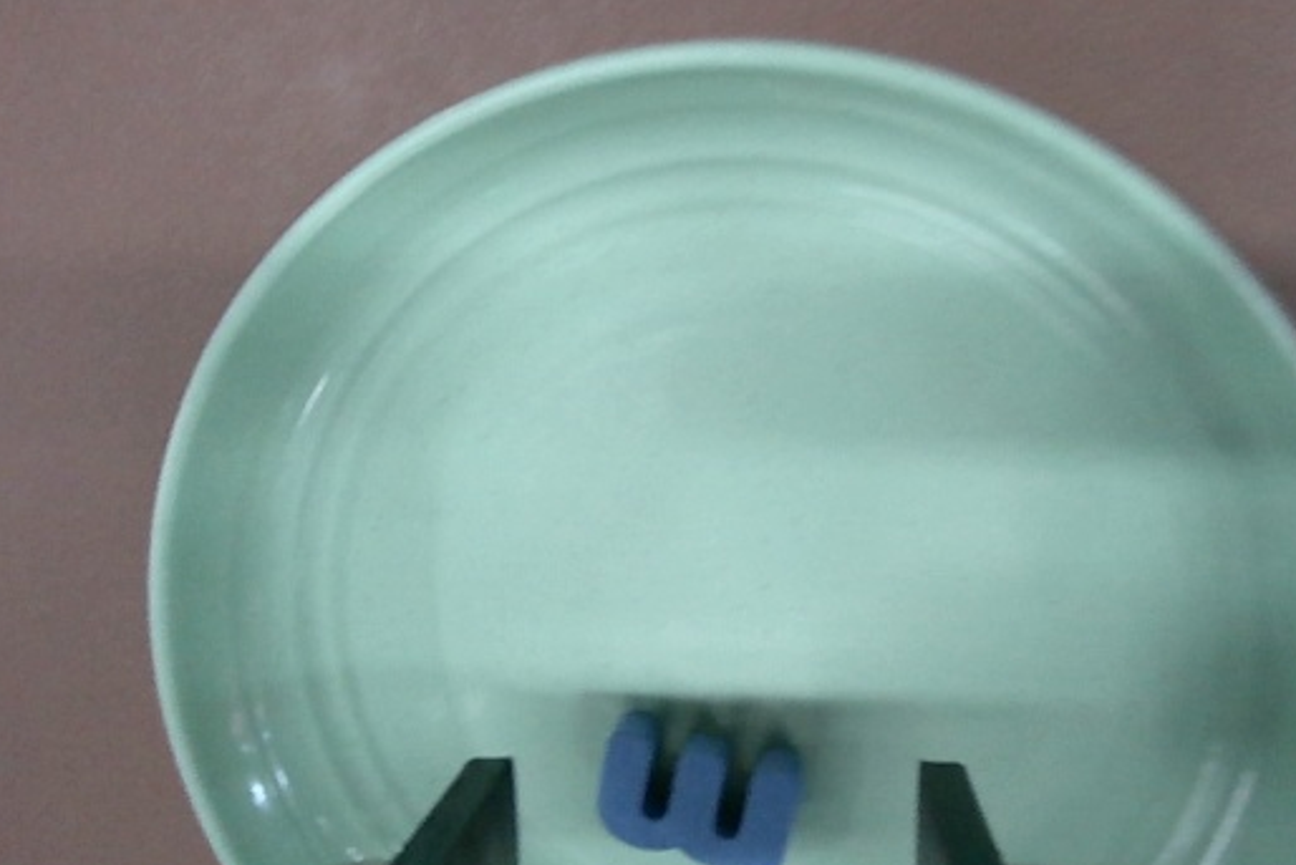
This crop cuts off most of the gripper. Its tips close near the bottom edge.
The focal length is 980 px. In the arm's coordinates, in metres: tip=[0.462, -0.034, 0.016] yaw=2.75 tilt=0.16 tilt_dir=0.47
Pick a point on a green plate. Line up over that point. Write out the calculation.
Green plate: at (414, 359)
Going straight down, the gripper lands at: (725, 796)
Error right in the picture ~ -0.051 m
Error up in the picture ~ 0.079 m
Picture right, in the arm's axes = (cos(yaw), sin(yaw)) = (cos(2.75), sin(2.75)) = (-0.924, 0.382)
Picture up, in the arm's axes = (-sin(yaw), cos(yaw)) = (-0.382, -0.924)
Move = error right * picture right + error up * picture up = -0.051 * (-0.924, 0.382) + 0.079 * (-0.382, -0.924) = (0.017, -0.092) m
New position = tip + move = (0.462, -0.034) + (0.017, -0.092) = (0.479, -0.126) m
Length of the move = sqrt(0.017**2 + (-0.092)**2) = 0.094 m
Already lined up (within 0.02 m)? 0.094 >= 0.02, so no
